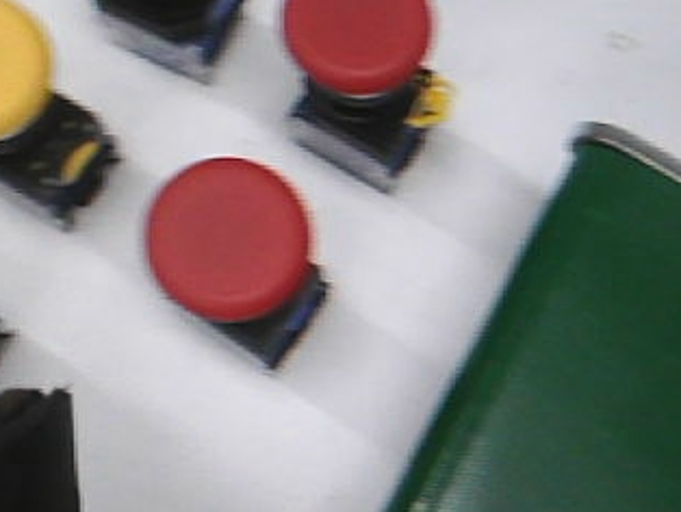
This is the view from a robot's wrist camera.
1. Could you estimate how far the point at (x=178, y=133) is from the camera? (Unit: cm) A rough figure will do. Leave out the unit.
33
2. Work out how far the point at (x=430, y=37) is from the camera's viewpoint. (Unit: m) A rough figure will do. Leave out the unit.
0.25
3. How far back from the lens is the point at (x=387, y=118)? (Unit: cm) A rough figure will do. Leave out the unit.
29
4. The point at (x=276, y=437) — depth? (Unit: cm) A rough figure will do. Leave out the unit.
30
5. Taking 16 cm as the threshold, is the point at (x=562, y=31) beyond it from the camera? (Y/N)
Y.
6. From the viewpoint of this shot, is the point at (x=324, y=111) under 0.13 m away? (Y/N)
N.
